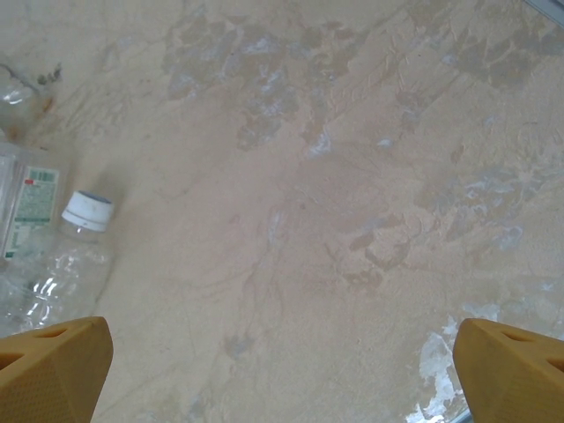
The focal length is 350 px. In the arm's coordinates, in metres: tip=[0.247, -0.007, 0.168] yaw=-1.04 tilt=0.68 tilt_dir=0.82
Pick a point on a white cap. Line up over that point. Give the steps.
White cap: at (89, 211)
Going straight down, the gripper lands at: (335, 296)
Gap right in the picture ≈ -0.171 m
Gap up in the picture ≈ 0.061 m
Picture right, in the arm's axes = (cos(yaw), sin(yaw)) = (cos(-1.04), sin(-1.04)) = (0.506, -0.862)
Picture up, in the arm's axes = (-sin(yaw), cos(yaw)) = (0.862, 0.506)
Move = gap right * picture right + gap up * picture up = -0.171 * (0.506, -0.862) + 0.061 * (0.862, 0.506) = (-0.034, 0.178) m
Goal = tip + move = (0.247, -0.007) + (-0.034, 0.178) = (0.213, 0.171) m
Distance to move = sqrt((-0.034)^2 + 0.178^2) = 0.181 m
Lined up to begin with (within 0.02 m)? 0.181 >= 0.02, so no
